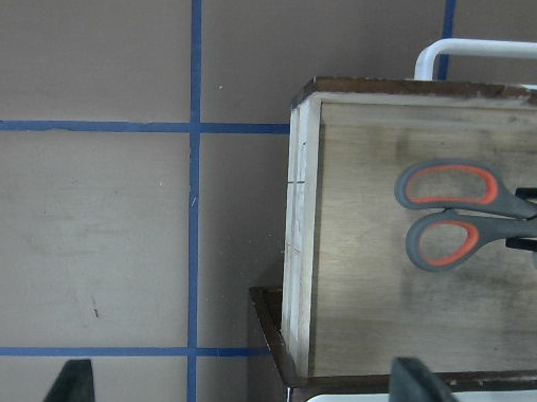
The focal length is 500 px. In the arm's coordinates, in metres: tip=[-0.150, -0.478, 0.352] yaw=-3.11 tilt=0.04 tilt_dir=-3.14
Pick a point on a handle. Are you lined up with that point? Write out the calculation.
Handle: at (498, 201)
Spot straight below the gripper: (212, 210)
Gap right in the image ≈ 0.220 m
Gap up in the image ≈ 0.020 m
Image right, in the arm's axes = (cos(yaw), sin(yaw)) = (cos(-3.11), sin(-3.11)) = (-1.000, -0.032)
Image up, in the arm's axes = (-sin(yaw), cos(yaw)) = (0.032, -1.000)
Move = gap right · image right + gap up · image up = 0.220 · (-1.000, -0.032) + 0.020 · (0.032, -1.000) = (-0.219, -0.027) m
Target = tip + move = (-0.150, -0.478) + (-0.219, -0.027) = (-0.369, -0.505) m
Length of the move = √((-0.219)² + (-0.027)²) = 0.221 m
Lined up (within 0.02 m)? 0.221 ≥ 0.02, so no
